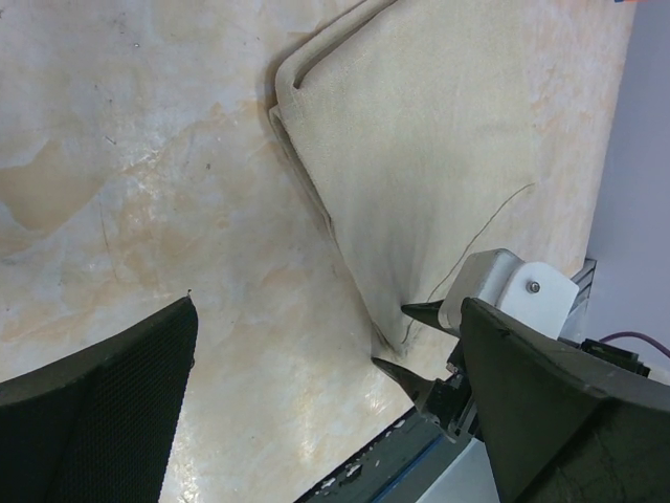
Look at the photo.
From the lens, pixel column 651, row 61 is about 68.7 centimetres away.
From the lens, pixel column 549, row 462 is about 9.0 centimetres away.
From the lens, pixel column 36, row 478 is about 6.6 centimetres away.
